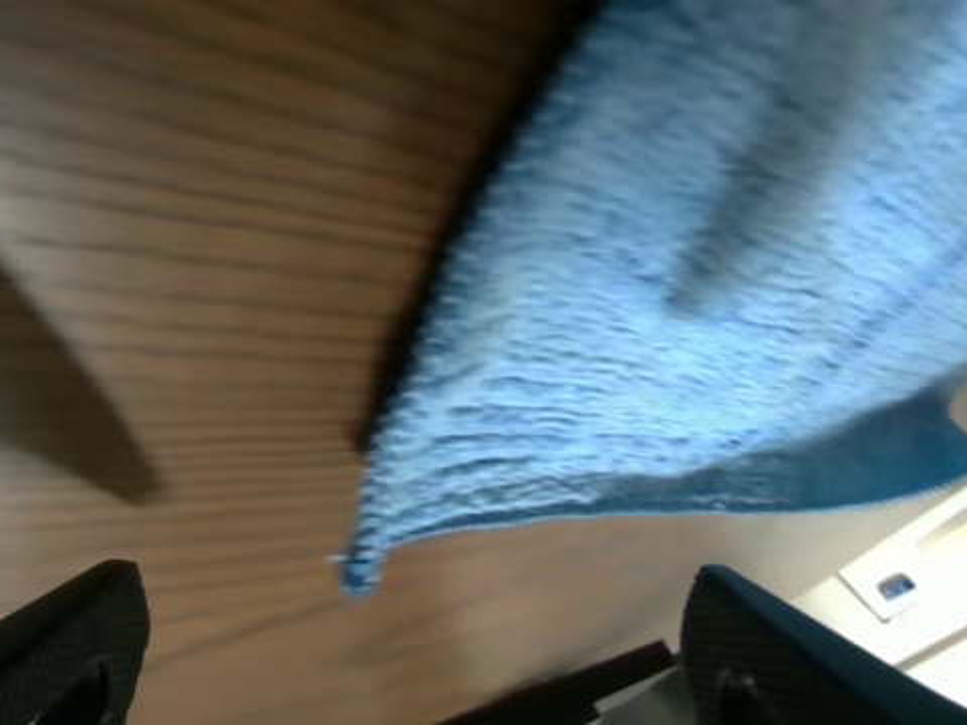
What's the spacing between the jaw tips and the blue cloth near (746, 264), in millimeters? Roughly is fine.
85 millimeters
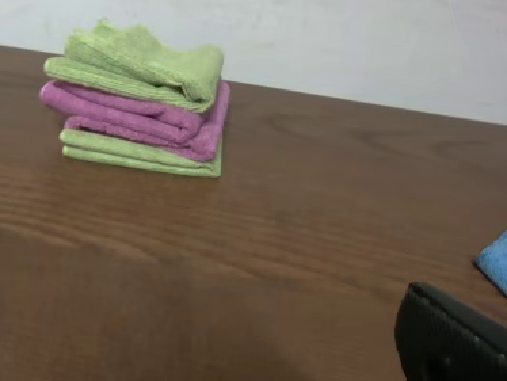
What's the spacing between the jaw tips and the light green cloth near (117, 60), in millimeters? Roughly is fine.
320 millimeters
